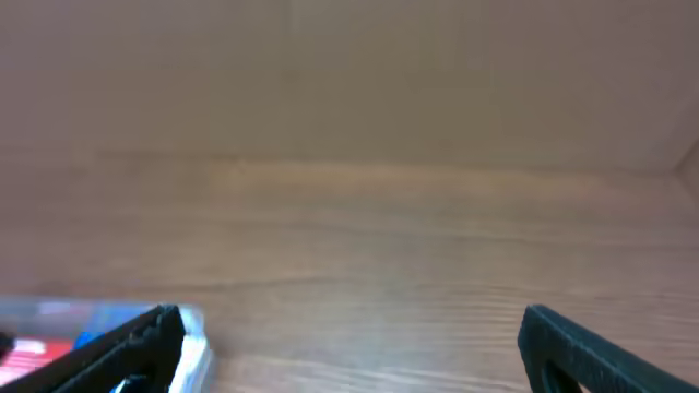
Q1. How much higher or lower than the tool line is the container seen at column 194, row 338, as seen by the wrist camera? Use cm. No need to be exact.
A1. 25 cm down

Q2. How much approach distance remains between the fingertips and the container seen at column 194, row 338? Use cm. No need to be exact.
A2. 23 cm

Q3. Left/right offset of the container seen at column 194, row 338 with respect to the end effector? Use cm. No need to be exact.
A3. 18 cm to the left

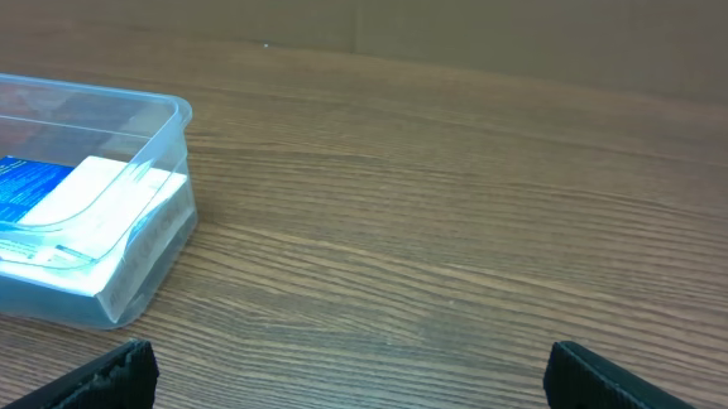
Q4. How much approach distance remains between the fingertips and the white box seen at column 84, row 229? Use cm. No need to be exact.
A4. 12 cm

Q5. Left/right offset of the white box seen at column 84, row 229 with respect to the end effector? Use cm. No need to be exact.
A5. 14 cm to the left

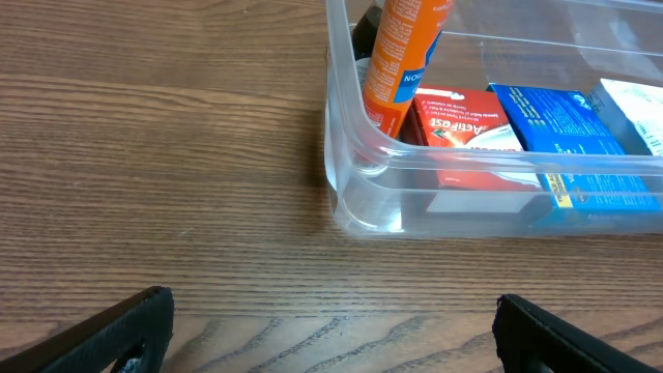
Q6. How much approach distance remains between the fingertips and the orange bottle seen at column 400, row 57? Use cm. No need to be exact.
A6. 10 cm

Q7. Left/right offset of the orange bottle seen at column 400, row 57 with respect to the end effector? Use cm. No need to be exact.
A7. 3 cm to the right

